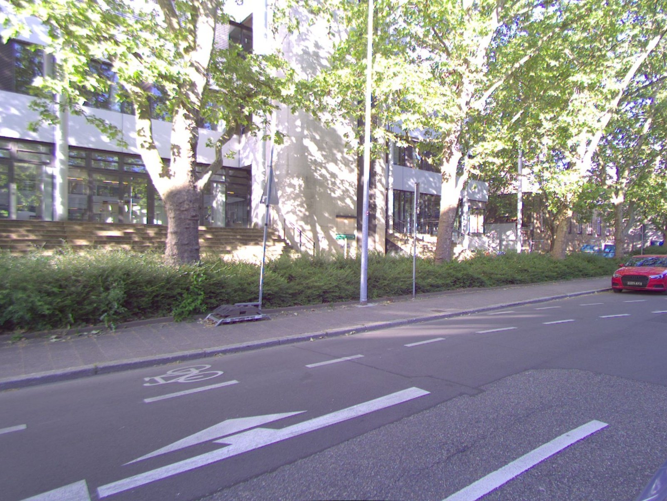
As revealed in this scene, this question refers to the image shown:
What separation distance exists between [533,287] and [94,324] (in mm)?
13874

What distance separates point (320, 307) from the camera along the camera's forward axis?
32.3 ft

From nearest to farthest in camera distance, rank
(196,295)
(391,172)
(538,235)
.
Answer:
(196,295), (391,172), (538,235)

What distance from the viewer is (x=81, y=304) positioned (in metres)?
7.13

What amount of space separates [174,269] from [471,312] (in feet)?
22.8

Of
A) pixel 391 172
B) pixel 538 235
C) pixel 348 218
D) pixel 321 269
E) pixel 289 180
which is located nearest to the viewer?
pixel 321 269

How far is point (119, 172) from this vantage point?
1924 cm

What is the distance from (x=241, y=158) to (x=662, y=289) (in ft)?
64.5

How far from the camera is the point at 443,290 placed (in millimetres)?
12721

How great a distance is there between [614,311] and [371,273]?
6.13 m

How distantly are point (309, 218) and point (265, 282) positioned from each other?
33.5 feet

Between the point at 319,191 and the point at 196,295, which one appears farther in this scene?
the point at 319,191

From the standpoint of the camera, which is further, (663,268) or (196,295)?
(663,268)

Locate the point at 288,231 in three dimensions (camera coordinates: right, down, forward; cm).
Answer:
(-204, -82, 1922)

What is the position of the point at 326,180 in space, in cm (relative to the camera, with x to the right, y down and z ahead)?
(-30, -322, 1992)

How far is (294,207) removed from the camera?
1916cm

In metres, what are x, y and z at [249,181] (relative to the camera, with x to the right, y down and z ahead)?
(-4.58, -3.66, 22.95)

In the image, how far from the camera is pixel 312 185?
764 inches

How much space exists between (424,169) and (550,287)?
17.7 m

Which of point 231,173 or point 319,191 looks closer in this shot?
point 319,191

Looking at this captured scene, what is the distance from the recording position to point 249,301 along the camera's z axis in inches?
353

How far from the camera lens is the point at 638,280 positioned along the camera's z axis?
1420 cm

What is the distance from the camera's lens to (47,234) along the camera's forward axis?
43.6ft
